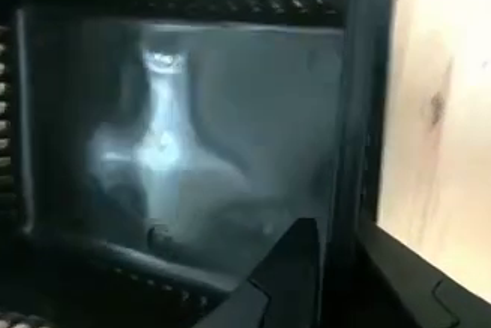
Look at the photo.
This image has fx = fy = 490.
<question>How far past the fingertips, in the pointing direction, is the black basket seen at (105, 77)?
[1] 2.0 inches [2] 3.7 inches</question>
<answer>[2] 3.7 inches</answer>
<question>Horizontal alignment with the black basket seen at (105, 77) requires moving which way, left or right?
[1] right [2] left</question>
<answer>[2] left</answer>
